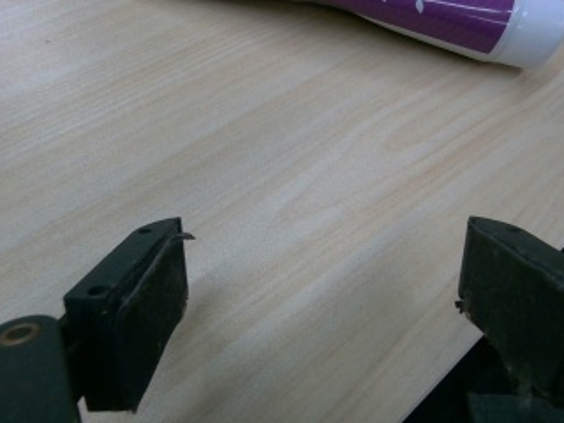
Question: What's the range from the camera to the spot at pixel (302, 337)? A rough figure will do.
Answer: 11 centimeters

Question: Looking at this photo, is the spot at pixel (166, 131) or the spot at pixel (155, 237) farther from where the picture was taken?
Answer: the spot at pixel (166, 131)

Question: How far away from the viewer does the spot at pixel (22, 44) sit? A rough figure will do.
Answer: 15 centimeters

